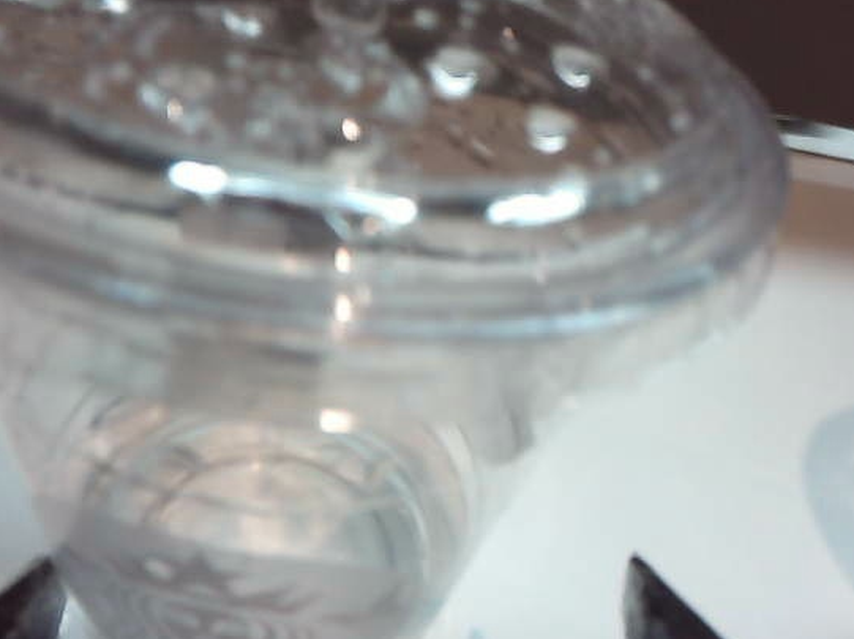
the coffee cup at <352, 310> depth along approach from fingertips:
0.130 m.
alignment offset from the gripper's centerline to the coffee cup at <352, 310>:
Left 0.010 m, down 0.033 m.
